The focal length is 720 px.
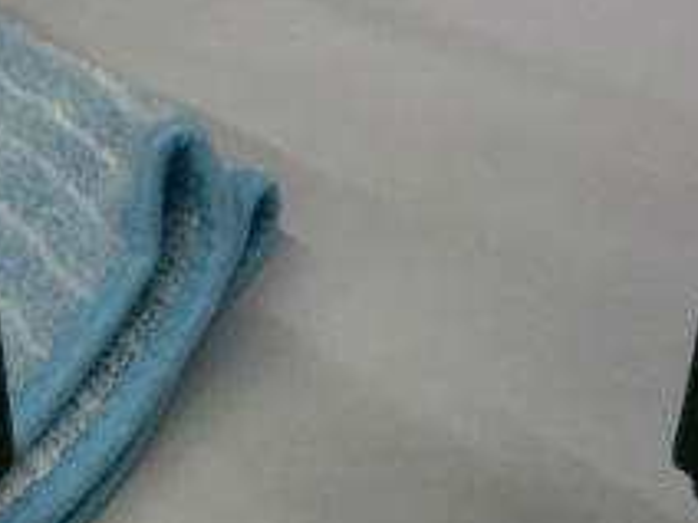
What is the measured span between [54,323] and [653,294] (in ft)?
0.386

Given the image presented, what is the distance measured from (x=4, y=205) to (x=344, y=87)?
0.092 meters

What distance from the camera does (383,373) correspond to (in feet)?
0.471

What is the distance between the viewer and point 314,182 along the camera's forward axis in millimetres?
176

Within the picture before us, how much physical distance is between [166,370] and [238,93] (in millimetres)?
95

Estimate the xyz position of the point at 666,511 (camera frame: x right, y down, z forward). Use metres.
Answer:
(0.052, 0.042, 0.123)

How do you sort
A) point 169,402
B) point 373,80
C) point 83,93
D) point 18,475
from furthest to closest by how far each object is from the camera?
1. point 373,80
2. point 83,93
3. point 169,402
4. point 18,475

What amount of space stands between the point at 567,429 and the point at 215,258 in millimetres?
72

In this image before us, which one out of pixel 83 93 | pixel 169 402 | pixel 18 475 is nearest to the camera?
pixel 18 475

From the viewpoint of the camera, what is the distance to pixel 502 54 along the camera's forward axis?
195 mm

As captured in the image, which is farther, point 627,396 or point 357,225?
point 357,225

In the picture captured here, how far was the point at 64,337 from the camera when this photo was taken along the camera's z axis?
12.8cm

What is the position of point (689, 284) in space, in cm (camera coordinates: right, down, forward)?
(6.7, 0.5, 14.8)

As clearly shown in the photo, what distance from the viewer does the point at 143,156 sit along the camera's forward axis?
0.425 feet

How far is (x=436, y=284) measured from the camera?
15.5 cm

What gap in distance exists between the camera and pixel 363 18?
21.1 cm

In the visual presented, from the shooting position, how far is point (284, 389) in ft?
0.472

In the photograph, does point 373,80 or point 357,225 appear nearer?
point 357,225

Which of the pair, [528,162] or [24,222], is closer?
[24,222]

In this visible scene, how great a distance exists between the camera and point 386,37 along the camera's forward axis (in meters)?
0.204

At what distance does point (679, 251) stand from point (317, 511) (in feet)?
0.295

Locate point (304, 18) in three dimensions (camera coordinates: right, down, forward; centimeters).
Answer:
(-1.4, -7.3, 21.5)

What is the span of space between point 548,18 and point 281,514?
149 millimetres
